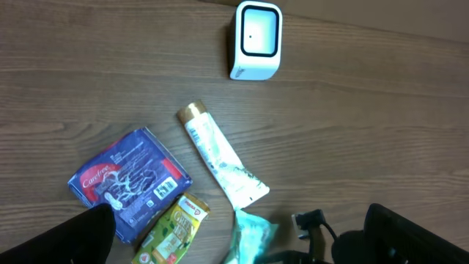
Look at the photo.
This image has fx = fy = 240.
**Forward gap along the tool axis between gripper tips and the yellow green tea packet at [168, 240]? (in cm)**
18.2cm

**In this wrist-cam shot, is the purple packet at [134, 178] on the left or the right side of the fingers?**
Left

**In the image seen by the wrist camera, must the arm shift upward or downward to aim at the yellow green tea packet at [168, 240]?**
Down

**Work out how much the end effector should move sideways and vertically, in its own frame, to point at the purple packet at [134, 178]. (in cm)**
Left by 14.8cm, then down by 14.1cm

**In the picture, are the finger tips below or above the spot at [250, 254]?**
Above

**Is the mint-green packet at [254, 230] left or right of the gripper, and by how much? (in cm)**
Right by 3.5cm

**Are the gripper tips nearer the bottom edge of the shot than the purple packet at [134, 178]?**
Yes

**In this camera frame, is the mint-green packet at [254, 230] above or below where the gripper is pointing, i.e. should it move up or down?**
Down

